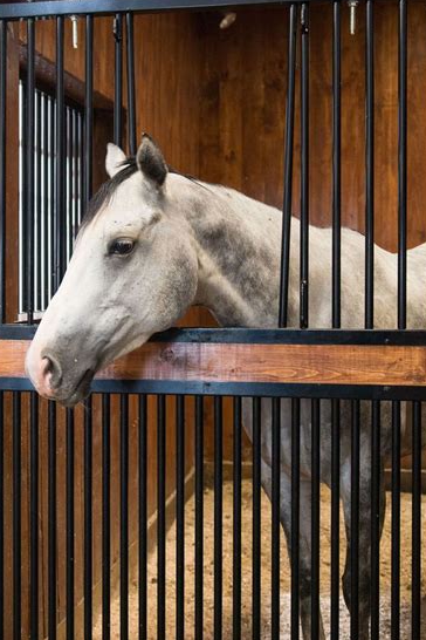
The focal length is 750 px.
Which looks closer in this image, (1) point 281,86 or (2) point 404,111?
(2) point 404,111

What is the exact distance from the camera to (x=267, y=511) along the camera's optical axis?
171 inches

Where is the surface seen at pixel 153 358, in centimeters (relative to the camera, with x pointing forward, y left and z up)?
(175, 14, -9)

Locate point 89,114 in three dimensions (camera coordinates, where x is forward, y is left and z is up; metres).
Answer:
(1.75, 0.28, 0.47)

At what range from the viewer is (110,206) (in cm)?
161

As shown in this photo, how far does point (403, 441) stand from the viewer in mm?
2343

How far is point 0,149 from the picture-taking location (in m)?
1.84

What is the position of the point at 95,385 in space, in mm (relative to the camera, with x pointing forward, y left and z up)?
(1775, 278, -154)

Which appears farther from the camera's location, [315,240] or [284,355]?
[315,240]

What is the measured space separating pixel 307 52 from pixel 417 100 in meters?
3.11

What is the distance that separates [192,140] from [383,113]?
1.16 meters

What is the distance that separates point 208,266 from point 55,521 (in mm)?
723

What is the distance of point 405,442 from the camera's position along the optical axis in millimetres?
2378

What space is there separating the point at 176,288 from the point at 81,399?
31cm

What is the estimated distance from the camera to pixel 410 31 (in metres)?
4.69

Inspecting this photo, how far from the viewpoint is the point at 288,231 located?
68.3 inches

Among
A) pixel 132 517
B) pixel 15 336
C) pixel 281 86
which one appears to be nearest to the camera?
pixel 15 336

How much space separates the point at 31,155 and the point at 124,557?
101 centimetres

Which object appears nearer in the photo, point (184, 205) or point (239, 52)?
point (184, 205)

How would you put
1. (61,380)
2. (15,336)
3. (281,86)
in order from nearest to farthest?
(61,380) < (15,336) < (281,86)

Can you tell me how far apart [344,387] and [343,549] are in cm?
227

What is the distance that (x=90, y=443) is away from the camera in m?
1.82

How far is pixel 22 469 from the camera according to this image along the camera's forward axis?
219cm
